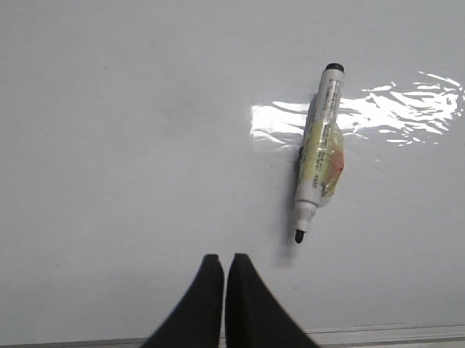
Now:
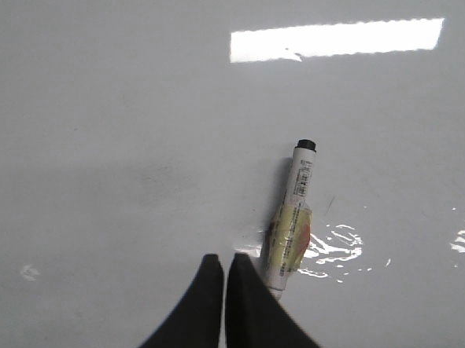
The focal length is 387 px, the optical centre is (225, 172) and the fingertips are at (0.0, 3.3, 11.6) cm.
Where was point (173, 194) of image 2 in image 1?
[198, 125]
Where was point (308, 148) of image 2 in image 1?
[336, 68]
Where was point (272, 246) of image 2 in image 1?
[303, 162]
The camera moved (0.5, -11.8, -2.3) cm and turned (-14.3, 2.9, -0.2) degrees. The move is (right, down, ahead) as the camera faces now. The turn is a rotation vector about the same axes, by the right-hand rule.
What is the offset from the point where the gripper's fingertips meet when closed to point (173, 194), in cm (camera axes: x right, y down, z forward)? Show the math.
Same point in image 1: (198, 125)
Lens distortion: small
Corrected for the turn = (198, 125) rotated by (14.3, -2.9, 0.2) degrees = (176, 21)
Disparity in y = 21 - 194 = -173 px
Pixels from centre = 21 - 172 = -151 px
Depth = (focal length * move down - pixels from centre * move ahead) / disparity = (387 * (-11.8) - (-151) * (-2.3)) / (-173) = (-4566.6 - 347.3) / (-173) = -4913.9 / (-173) = 28.4 cm
Right of the camera = (x - centre x) * depth / focal length = (173 - 225) * 28.4 / 387 = -3.8 cm
Down from the camera = (y - centre y) * depth / focal length = (194 - 172) * 28.4 / 387 = 1.6 cm
Offset = (right, down, depth) - fingertips = (-3.8, 1.6, 28.4) - (0.0, 3.3, 11.6) = (-3.8, -1.7, 16.8) cm
If I closed now, would that point be between the fingertips? no
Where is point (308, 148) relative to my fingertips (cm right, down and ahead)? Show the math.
Same point in image 1: (336, 68)
Lens distortion: small
Corrected for the turn = (336, 68) rotated by (14.3, -2.9, 0.2) degrees = (326, -43)
Disparity in y = -43 - 148 = -191 px
Pixels from centre = -43 - 172 = -215 px
Depth = (focal length * move down - pixels from centre * move ahead) / disparity = (387 * (-11.8) - (-215) * (-2.3)) / (-191) = (-4566.6 - 494.5) / (-191) = -5061.1 / (-191) = 26.5 cm
Right of the camera = (x - centre x) * depth / focal length = (308 - 225) * 26.5 / 387 = 5.7 cm
Down from the camera = (y - centre y) * depth / focal length = (148 - 172) * 26.5 / 387 = -1.6 cm
Offset = (right, down, depth) - fingertips = (5.7, -1.6, 26.5) - (0.0, 3.3, 11.6) = (5.7, -4.9, 14.9) cm
If I closed now, would that point be between the fingertips? no
